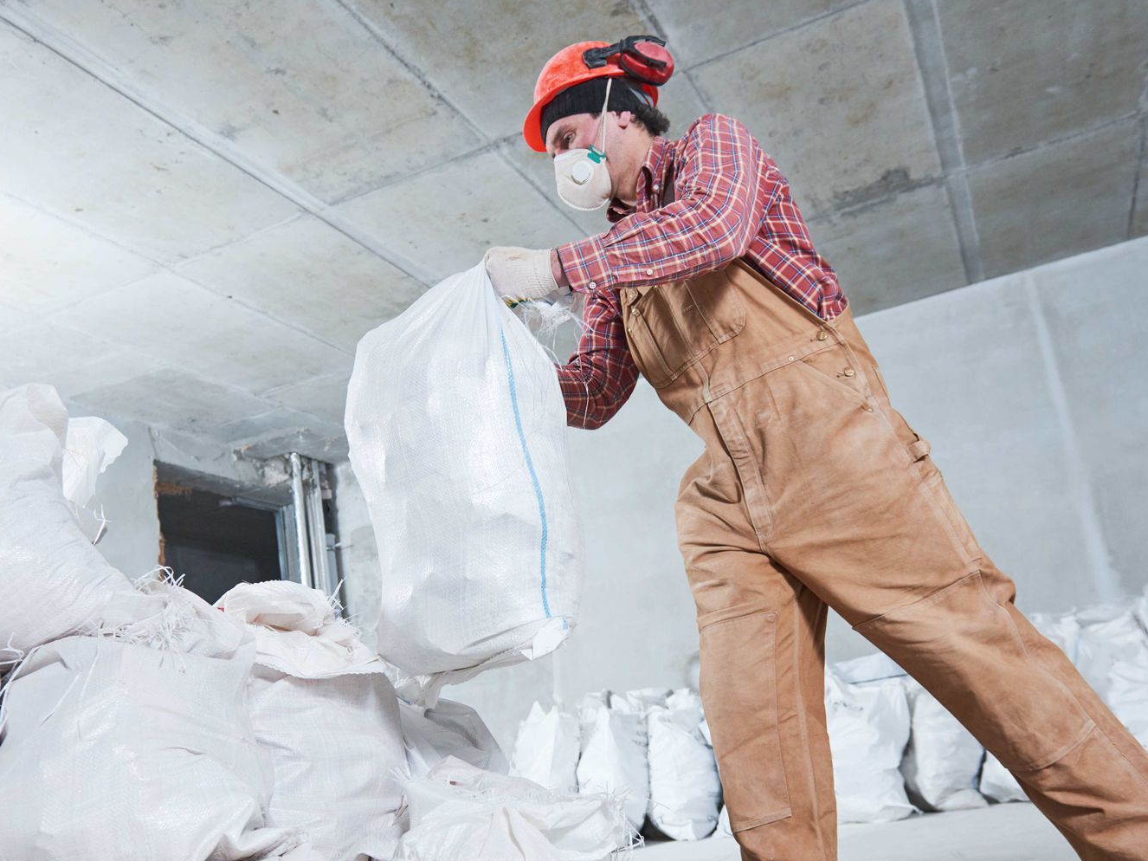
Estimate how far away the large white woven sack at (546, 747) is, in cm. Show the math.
Opposite edges: (556, 705), (556, 791)
Real size ≈ 32.6 cm
Apparent size = 791 − 705 = 86 px
Focal length ≈ 990 px
Distance from the camera = focal length × real size ÷ apparent size = 990 × 32.6 ÷ 86 = 375.3 cm
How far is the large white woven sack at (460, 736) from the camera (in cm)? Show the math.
Opposite edges: (407, 757), (505, 757)
Real size ≈ 14.9 cm
Apparent size = 505 − 407 = 98 px
Distance from the camera = focal length × real size ÷ apparent size = 990 × 14.9 ÷ 98 = 150.5 cm
